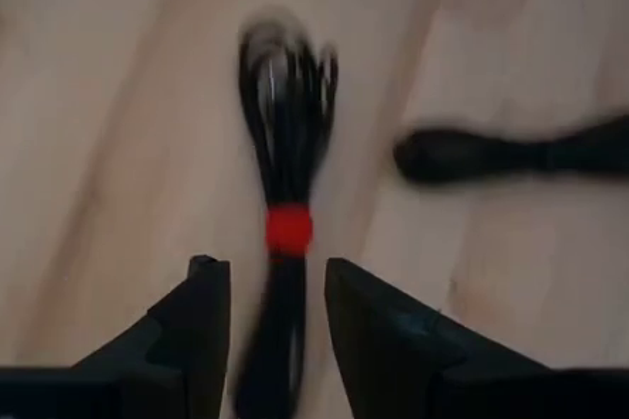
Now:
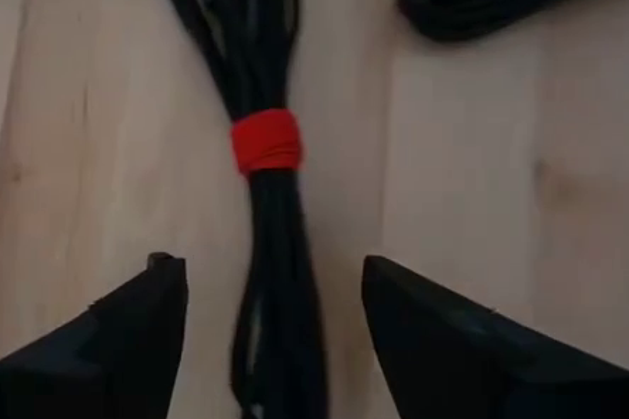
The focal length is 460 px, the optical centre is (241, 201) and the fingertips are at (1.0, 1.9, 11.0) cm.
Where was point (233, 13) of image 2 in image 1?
[287, 131]
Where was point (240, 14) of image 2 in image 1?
[291, 134]
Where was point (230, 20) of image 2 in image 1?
[283, 135]
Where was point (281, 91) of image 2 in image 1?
[305, 193]
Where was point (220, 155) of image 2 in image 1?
[251, 233]
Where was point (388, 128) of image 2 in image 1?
[367, 237]
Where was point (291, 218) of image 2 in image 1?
[298, 289]
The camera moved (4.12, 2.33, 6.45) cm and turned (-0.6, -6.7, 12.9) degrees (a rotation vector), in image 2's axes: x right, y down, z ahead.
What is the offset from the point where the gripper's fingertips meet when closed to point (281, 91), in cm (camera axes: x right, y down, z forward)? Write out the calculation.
Same point in image 1: (305, 193)
Lens distortion: small
With the camera's turn undone = (305, 193) rotated by (0.6, 6.7, -12.9) degrees = (357, 167)
Disparity in x = 357 - 281 = 76 px
Pixels from centre = 357 - 241 = 116 px
Depth = (focal length * move right - pixels from centre * move ahead) / disparity = (460 * 4.12 - 116 * 6.45) / 76 = (1895.2 - 748.2) / 76 = 1147 / 76 = 15.1 cm
Right of the camera = (x - centre x) * depth / focal length = (281 - 241) * 15.1 / 460 = 1.3 cm
Down from the camera = (y - centre y) * depth / focal length = (91 - 201) * 15.1 / 460 = -3.6 cm
Offset = (right, down, depth) - fingertips = (1.3, -3.6, 15.1) - (1.0, 1.9, 11.0) = (0.3, -5.5, 4.1) cm
Is that point where the fingertips would close? no
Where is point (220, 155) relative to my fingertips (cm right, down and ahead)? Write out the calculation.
Same point in image 1: (251, 233)
Lens distortion: small
With the camera's turn undone = (251, 233) rotated by (0.6, 6.7, -12.9) degrees = (311, 219)
Disparity in x = 311 - 220 = 91 px
Pixels from centre = 311 - 241 = 70 px
Depth = (focal length * move right - pixels from centre * move ahead) / disparity = (460 * 4.12 - 70 * 6.45) / 91 = (1895.2 - 451.5) / 91 = 1443.7 / 91 = 15.9 cm
Right of the camera = (x - centre x) * depth / focal length = (220 - 241) * 15.9 / 460 = -0.7 cm
Down from the camera = (y - centre y) * depth / focal length = (155 - 201) * 15.9 / 460 = -1.6 cm
Offset = (right, down, depth) - fingertips = (-0.7, -1.6, 15.9) - (1.0, 1.9, 11.0) = (-1.7, -3.5, 4.9) cm
Is that point where the fingertips would close? no
